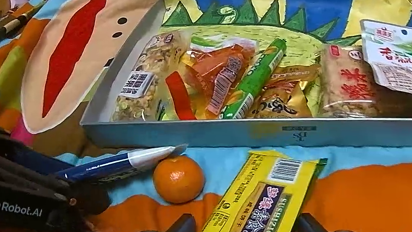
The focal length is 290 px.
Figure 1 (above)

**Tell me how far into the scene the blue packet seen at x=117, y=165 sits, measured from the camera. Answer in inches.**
6.8 inches

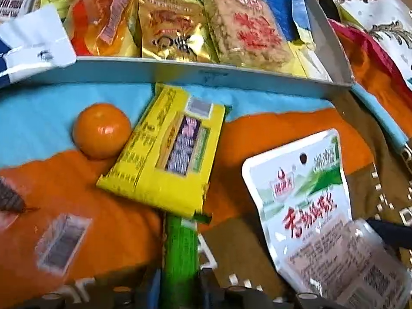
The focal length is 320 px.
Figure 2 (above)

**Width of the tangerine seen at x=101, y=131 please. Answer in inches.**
1.3 inches

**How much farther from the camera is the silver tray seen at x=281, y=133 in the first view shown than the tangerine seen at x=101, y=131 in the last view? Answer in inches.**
1.1 inches

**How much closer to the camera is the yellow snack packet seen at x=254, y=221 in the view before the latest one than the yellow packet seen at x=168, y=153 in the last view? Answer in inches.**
1.5 inches

